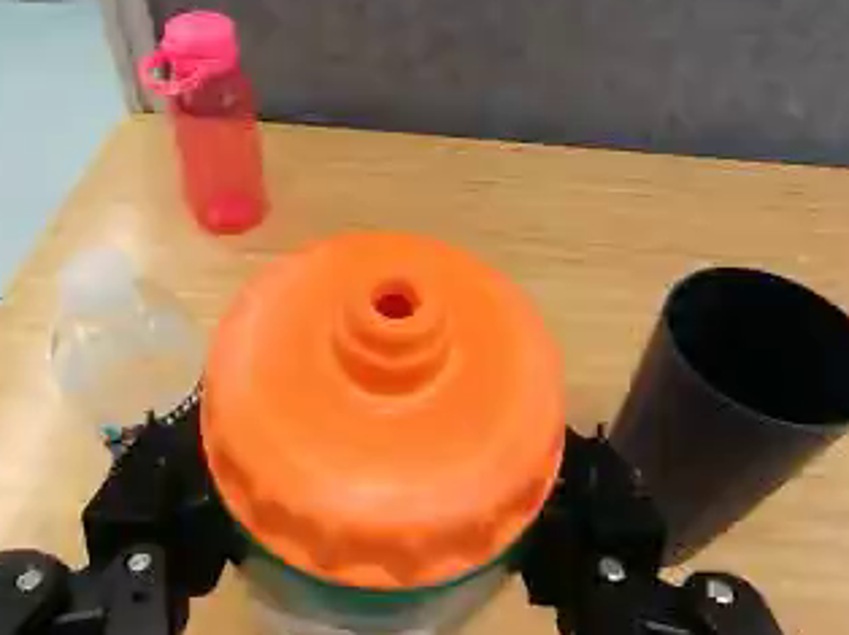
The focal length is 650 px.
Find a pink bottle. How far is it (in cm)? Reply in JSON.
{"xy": [220, 152], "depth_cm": 49.5}
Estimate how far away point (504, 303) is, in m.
0.124
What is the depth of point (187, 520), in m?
0.132
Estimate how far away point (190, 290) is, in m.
0.509
